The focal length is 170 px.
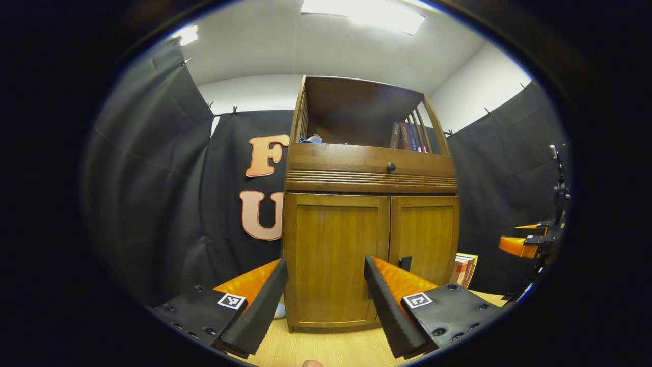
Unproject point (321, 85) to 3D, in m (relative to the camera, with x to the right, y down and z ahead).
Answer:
(-0.016, -0.537, 0.634)

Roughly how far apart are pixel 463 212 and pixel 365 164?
0.654 meters

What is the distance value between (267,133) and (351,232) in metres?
0.946

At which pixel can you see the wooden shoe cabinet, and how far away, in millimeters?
(369, 175), 422 millimeters

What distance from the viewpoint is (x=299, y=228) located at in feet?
1.260

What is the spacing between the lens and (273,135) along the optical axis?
3.315ft

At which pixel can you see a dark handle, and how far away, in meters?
(406, 262), 0.359 meters

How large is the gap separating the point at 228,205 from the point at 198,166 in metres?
0.339

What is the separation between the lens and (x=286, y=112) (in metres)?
1.090

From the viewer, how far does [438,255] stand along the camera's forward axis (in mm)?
376

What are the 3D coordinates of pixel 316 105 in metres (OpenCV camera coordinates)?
(-0.048, -0.484, 0.774)

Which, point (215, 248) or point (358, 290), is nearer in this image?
point (358, 290)

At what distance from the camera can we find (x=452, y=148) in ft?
3.508

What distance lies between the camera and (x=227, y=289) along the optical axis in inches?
2.93

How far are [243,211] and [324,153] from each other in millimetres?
730

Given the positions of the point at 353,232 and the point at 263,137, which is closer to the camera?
the point at 353,232

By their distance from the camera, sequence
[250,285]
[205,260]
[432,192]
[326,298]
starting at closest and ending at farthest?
[250,285]
[326,298]
[432,192]
[205,260]

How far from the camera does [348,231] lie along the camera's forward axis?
15.39 inches

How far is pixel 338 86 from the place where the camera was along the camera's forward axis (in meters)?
0.637
